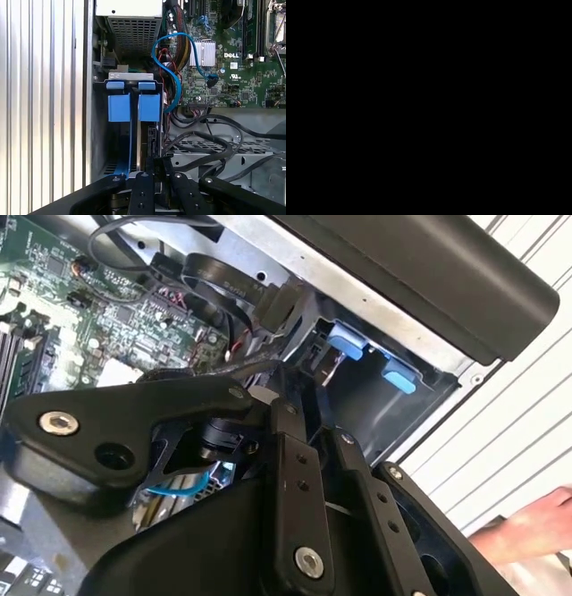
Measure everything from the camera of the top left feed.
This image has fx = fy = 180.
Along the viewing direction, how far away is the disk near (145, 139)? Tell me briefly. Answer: Looking through the camera, the disk near (145, 139) is about 18.1 cm away.
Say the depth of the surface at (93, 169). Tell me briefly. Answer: The camera is separated from the surface at (93, 169) by 17.6 cm.
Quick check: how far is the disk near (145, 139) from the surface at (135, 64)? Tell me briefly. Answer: Between the disk near (145, 139) and the surface at (135, 64), the distance is 16.6 cm.
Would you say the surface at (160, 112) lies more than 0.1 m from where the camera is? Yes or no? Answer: Yes
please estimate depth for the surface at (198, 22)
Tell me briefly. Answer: The surface at (198, 22) sits 31.0 cm from the camera.
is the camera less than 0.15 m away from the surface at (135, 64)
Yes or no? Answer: No
